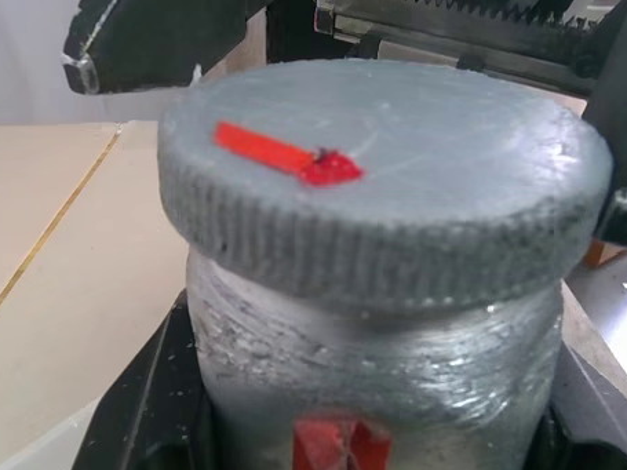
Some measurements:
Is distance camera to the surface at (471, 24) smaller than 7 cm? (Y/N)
N
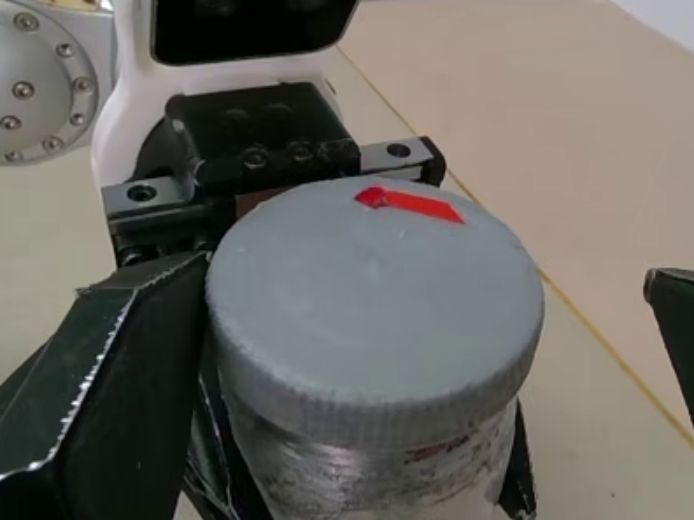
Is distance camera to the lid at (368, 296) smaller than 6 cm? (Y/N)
N
